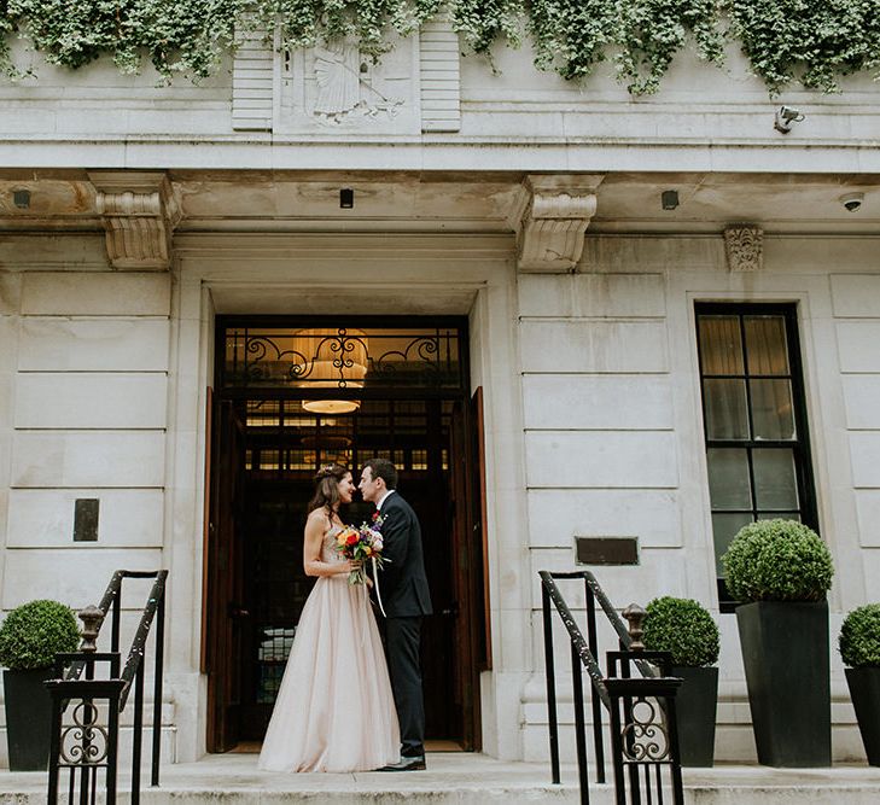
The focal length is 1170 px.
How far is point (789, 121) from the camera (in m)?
8.828
